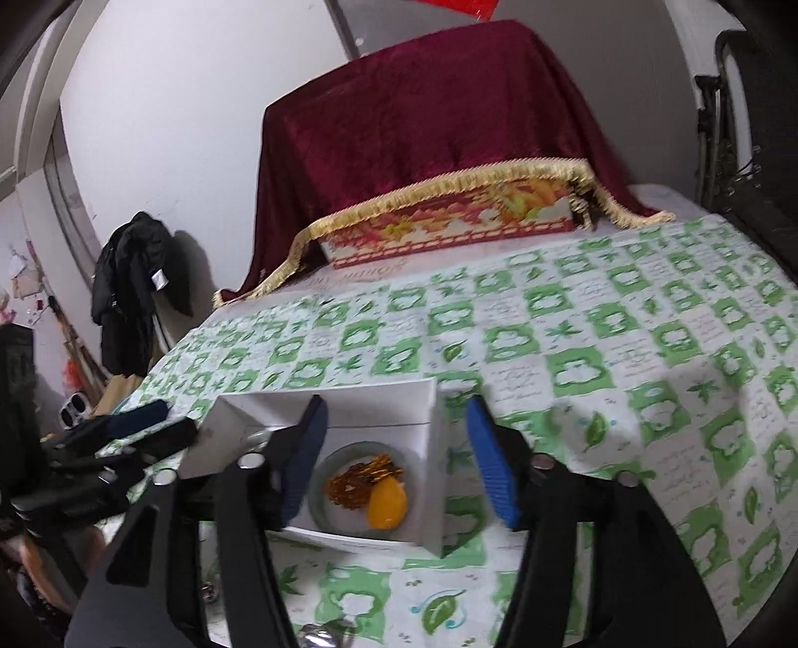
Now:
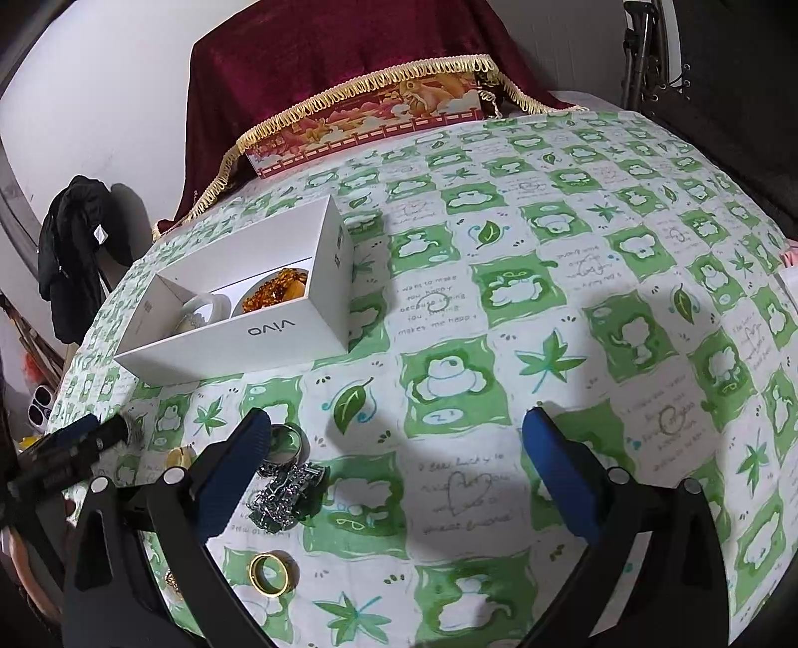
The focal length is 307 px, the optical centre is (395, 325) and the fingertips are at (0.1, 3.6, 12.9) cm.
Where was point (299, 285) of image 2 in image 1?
[396, 486]
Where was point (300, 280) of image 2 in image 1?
[397, 478]
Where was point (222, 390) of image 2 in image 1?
[298, 557]
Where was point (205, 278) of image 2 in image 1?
[277, 416]
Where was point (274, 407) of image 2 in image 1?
[358, 596]
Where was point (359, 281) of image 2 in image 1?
[458, 476]
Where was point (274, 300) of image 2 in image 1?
[363, 490]
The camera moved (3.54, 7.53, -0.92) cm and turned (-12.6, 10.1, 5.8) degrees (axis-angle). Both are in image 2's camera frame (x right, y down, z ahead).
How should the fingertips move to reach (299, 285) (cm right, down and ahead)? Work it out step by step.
Same point in image 1: (396, 486)
Lens distortion: too large to triangulate
Estimated depth ≈ 16.9 cm
Right of the camera ≈ -5.5 cm
Down from the camera ≈ -2.3 cm
Offset = (right, down, depth) - fingertips = (-5.5, -2.3, 16.9) - (0.1, 3.6, 12.9) = (-5.6, -5.9, 4.0) cm
Would closing now pinch that exact spot? no
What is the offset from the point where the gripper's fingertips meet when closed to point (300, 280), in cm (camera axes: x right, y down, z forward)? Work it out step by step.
Same point in image 1: (397, 478)
Lens distortion: too large to triangulate
Estimated depth ≈ 17.7 cm
Right of the camera ≈ -5.7 cm
Down from the camera ≈ -2.7 cm
Offset = (right, down, depth) - fingertips = (-5.7, -2.7, 17.7) - (0.1, 3.6, 12.9) = (-5.8, -6.3, 4.8) cm
Would closing now pinch that exact spot? no
